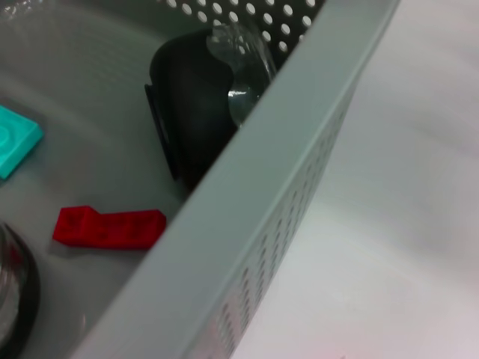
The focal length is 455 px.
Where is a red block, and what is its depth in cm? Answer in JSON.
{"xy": [108, 227], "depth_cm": 21.0}
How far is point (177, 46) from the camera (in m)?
0.187
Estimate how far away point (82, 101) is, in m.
0.254
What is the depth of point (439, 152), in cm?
23.7
